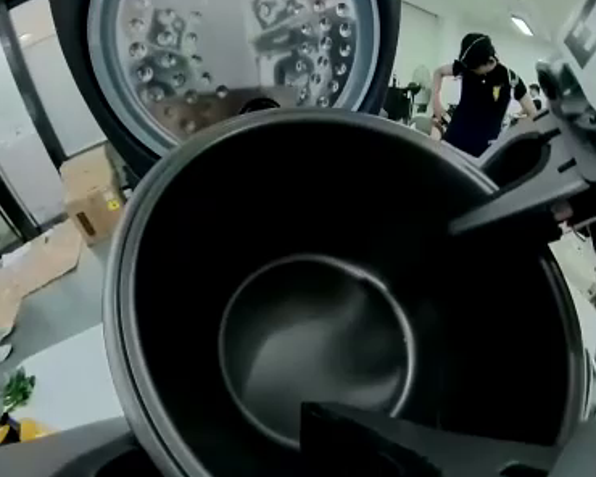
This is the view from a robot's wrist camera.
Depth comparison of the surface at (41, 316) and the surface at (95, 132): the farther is the surface at (95, 132).
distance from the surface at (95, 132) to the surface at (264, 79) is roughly two hundred ninety-six centimetres
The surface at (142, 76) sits fourteen centimetres from the camera.
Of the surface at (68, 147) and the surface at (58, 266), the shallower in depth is the surface at (58, 266).
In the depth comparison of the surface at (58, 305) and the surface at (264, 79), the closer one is the surface at (264, 79).
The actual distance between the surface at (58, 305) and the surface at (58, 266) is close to fifty-three centimetres.
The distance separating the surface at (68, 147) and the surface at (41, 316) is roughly one hundred eighty-four centimetres.
